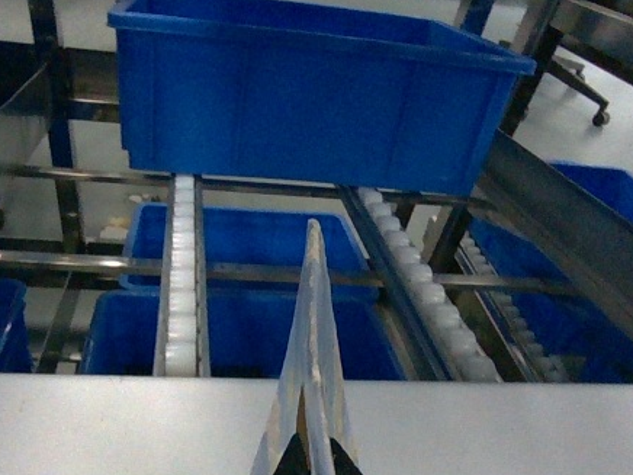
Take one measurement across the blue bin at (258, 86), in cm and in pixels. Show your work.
True size: about 43.8 cm
Edge pixels: (119, 75), (504, 106)
Size in the image = sqrt((504 - 119)^2 + (106 - 75)^2) = 386 px
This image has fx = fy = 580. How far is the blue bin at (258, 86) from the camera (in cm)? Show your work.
Distance = focal length * true size / size in the image = 580 * 43.8 / 386 = 65.8 cm
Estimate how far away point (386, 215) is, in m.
0.651
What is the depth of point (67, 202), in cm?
106.7
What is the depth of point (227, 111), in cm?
64.5
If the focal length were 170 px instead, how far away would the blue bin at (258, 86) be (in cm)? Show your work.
Distance = focal length * true size / size in the image = 170 * 43.8 / 386 = 19.3 cm
